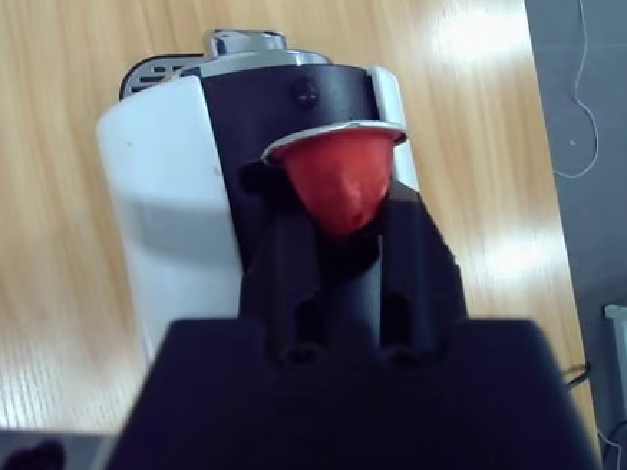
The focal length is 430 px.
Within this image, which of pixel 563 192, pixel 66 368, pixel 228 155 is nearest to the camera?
pixel 228 155

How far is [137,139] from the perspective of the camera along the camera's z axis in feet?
0.371

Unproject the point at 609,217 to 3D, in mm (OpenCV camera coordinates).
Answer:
(1156, -69, 1573)

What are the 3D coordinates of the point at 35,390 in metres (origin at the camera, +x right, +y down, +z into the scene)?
(-0.171, 0.096, 0.280)

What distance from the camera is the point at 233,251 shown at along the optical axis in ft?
0.357

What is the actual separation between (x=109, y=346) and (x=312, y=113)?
0.248 m

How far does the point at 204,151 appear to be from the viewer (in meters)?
0.107

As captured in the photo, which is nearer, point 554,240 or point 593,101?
point 554,240

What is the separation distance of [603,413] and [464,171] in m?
1.673

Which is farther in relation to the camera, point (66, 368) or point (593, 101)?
point (593, 101)

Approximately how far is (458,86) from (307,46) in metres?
0.157

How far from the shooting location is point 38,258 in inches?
11.04

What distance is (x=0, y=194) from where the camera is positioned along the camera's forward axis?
27.3 centimetres

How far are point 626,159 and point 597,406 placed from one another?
977mm

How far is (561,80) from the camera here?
57.97 inches

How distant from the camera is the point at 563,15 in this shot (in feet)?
4.845

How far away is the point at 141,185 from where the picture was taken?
114 mm

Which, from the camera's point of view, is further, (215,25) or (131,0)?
(215,25)

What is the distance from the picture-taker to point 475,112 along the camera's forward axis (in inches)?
16.08

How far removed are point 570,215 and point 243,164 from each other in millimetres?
1682

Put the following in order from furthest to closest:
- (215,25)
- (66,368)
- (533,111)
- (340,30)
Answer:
(533,111) > (340,30) > (215,25) > (66,368)

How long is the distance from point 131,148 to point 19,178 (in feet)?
0.689

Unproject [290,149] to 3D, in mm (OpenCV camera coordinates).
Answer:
(-6, -21, 107)
